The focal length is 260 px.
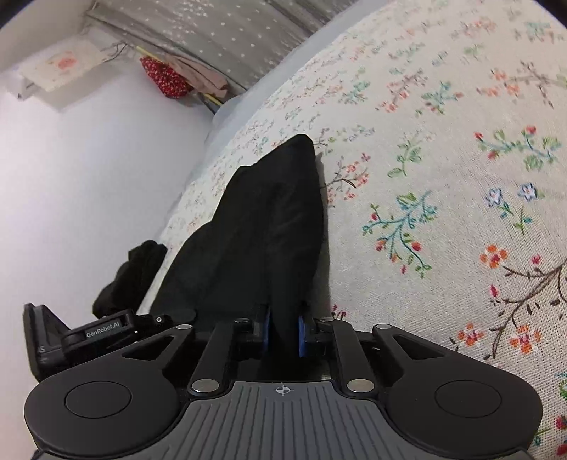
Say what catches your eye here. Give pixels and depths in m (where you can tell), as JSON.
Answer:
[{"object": "white wall", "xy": [71, 183], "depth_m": 1.197}, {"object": "pants", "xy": [265, 225]}]

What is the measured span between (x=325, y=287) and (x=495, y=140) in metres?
0.118

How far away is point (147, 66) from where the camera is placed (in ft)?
5.830

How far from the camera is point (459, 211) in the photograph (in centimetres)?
9.5

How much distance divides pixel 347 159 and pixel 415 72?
0.105 m

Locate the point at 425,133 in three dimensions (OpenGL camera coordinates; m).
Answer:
(0.083, 0.066, -0.131)

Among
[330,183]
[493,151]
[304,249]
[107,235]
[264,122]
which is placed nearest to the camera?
[493,151]

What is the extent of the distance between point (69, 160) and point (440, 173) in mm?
1908

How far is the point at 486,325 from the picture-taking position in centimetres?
6.6

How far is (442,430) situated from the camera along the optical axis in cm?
3.6

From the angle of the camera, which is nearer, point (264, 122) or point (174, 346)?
point (174, 346)

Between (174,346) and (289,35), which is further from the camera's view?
(289,35)

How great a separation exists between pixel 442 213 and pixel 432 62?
0.506 ft

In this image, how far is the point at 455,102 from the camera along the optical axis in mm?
118

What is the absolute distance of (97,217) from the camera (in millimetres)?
1281

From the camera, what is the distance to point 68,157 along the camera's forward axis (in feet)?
3.958

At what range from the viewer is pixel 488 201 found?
0.276 ft

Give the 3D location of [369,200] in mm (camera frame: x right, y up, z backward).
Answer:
(48, 25, -143)
